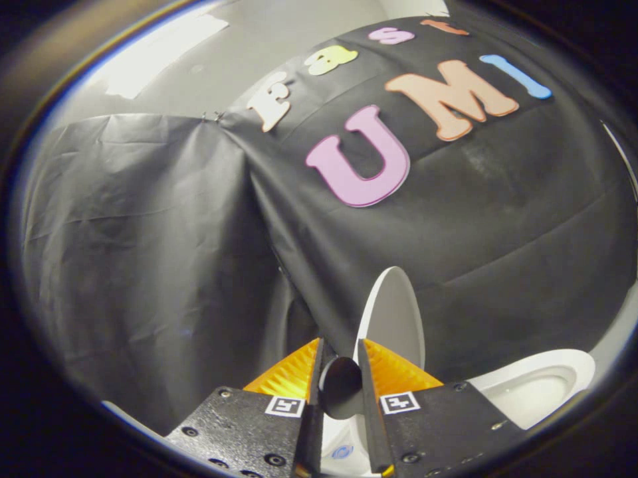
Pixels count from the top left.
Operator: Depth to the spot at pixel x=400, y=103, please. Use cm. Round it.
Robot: 49
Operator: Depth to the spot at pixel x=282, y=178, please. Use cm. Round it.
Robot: 77
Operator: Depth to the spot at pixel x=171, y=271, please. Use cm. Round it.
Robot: 51
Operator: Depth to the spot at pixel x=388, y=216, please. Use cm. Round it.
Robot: 57
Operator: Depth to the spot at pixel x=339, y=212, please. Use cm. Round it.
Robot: 66
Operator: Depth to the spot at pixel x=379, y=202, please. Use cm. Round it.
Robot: 58
